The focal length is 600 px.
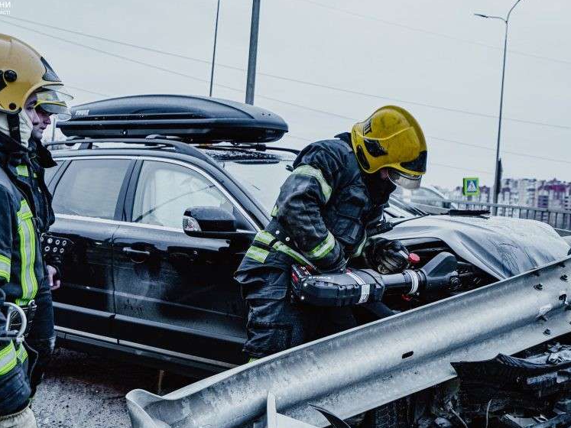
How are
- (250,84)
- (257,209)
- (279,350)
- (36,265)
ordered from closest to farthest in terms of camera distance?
(36,265)
(279,350)
(257,209)
(250,84)

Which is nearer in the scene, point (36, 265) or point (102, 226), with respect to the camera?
point (36, 265)

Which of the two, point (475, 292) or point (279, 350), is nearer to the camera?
point (475, 292)

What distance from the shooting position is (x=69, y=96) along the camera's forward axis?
233cm

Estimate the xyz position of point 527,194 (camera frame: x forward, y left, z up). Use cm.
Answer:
(6913, -2824, 227)

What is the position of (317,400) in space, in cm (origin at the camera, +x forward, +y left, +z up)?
(216, -12, -66)

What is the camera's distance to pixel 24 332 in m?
2.06

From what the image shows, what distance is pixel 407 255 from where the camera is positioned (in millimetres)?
3047

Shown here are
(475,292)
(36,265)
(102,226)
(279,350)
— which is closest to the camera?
(36,265)

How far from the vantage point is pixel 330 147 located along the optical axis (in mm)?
3056

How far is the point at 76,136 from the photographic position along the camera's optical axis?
4863mm

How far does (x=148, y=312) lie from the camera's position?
3.92 metres

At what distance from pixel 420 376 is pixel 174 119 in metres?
2.69

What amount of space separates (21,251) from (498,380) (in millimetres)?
1834

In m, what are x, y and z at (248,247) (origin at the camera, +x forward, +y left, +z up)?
(3.51, 0.21, -0.19)

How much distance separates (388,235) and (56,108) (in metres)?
1.90

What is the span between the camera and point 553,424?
249 cm

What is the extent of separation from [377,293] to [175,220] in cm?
167

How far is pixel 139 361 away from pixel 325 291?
1777 mm

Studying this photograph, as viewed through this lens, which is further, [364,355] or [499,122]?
[499,122]

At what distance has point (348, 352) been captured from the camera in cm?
225

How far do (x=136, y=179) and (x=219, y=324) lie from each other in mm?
1263

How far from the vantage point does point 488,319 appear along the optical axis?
2.48 m
